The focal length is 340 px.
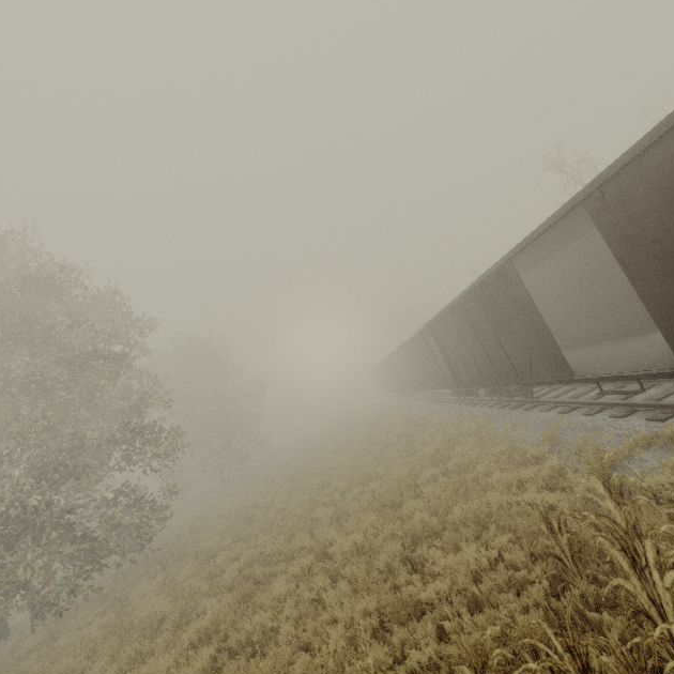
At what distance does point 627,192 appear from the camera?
5.51 metres

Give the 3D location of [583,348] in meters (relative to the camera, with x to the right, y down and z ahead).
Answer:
(8.68, 0.41, 12.05)

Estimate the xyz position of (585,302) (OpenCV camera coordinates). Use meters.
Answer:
(8.46, -1.17, 11.64)

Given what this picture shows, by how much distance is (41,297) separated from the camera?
44.2 feet

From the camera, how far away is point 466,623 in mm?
4847

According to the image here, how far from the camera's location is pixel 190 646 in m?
7.28

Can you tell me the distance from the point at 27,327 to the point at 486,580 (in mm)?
17076

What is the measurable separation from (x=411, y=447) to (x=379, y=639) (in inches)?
384

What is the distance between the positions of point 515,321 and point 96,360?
14806mm

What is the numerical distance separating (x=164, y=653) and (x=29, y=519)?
6.46 m

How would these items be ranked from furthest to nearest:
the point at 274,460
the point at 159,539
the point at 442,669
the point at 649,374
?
1. the point at 274,460
2. the point at 159,539
3. the point at 649,374
4. the point at 442,669

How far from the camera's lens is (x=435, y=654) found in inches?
181

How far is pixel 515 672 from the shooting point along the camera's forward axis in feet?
8.72

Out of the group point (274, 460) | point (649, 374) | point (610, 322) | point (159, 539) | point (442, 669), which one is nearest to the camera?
point (442, 669)

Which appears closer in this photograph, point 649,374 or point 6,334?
point 649,374

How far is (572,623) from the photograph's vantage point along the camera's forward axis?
4.27 m

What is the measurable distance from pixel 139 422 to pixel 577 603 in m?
15.8

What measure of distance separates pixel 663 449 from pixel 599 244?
21.2 ft

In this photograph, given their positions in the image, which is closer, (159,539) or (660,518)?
(660,518)

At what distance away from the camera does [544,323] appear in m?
8.81

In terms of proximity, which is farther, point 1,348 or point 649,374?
point 1,348
